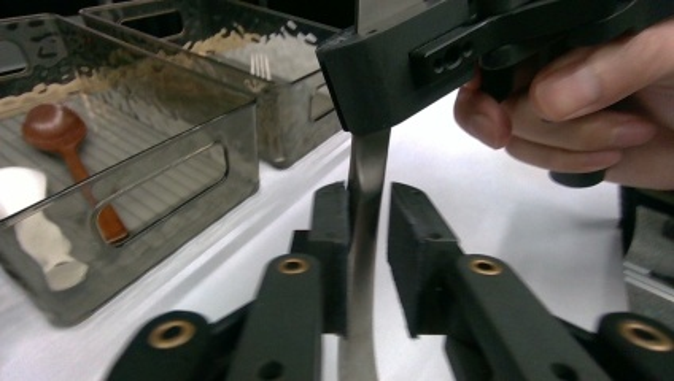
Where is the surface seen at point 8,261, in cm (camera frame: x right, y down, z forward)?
(-13.5, 2.9, 14.1)

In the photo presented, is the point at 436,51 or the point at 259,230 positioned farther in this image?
the point at 259,230

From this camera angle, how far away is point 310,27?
377mm

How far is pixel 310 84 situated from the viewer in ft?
0.89

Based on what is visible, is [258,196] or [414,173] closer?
[258,196]

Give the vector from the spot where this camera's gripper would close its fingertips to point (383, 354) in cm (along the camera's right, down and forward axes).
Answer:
(1.5, 8.0, 7.0)

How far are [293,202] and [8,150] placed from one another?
9.30 inches

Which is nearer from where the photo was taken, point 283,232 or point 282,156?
point 283,232

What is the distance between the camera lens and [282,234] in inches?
9.46

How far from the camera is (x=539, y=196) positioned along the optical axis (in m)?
0.30

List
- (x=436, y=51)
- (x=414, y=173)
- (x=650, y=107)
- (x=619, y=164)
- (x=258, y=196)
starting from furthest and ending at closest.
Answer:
(x=414, y=173) → (x=258, y=196) → (x=619, y=164) → (x=650, y=107) → (x=436, y=51)

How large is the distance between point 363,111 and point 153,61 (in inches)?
9.72

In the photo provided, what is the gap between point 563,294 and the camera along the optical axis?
22.5 centimetres

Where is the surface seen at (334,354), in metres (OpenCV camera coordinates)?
(-0.001, 0.086, 0.181)

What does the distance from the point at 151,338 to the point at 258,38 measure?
433 mm

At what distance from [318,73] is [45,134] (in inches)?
8.70

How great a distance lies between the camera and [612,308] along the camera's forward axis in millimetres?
220

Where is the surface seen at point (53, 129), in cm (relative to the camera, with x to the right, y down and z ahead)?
(-22.7, -4.9, 27.4)

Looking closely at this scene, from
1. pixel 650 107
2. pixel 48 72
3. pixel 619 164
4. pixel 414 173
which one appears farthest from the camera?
pixel 48 72

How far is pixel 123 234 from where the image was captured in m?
0.21

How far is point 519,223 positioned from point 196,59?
0.946 feet

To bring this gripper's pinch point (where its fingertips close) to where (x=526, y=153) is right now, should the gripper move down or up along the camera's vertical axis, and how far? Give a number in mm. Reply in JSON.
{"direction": "up", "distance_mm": 26}

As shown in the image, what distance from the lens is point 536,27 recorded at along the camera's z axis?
0.09 meters

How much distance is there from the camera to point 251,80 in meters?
0.25

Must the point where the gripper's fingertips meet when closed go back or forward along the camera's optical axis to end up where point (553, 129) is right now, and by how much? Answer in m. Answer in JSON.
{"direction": "forward", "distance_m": 0.036}

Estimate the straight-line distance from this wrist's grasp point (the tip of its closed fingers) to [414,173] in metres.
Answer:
0.20

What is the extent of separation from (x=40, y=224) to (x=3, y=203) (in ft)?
0.36
